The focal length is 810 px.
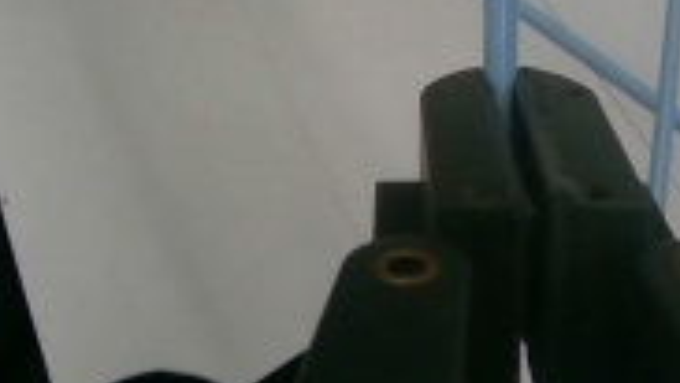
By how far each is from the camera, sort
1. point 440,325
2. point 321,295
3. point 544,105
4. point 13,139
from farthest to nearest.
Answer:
point 13,139 > point 321,295 > point 544,105 > point 440,325

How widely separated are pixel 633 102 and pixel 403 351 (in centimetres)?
20.4

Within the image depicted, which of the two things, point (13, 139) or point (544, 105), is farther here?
point (13, 139)

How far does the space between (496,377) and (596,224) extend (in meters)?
0.02

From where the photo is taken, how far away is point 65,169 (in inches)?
11.74

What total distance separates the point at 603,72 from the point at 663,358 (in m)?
0.20

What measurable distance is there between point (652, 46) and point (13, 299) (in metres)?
0.30

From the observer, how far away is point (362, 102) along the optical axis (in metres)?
0.27

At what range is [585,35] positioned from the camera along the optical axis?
254mm

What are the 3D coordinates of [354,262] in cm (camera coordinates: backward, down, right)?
(-7.4, 0.6, 0.2)

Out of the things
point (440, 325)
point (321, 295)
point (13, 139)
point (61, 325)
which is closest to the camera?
point (440, 325)

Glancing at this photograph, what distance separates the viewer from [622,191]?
78mm

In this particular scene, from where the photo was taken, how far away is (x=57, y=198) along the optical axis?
0.30 metres

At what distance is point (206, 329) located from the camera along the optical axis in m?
0.27

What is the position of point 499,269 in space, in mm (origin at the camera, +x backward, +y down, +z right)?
(-79, 7, 16)

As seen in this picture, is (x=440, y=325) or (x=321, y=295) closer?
(x=440, y=325)

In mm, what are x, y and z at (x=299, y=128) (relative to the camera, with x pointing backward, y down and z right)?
(-276, -22, -13)

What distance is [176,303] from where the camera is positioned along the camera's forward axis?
0.27 m

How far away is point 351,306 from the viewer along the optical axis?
0.07m

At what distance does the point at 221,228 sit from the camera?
0.899 feet

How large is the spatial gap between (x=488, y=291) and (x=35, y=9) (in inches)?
11.41

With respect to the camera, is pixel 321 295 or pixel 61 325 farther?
pixel 61 325
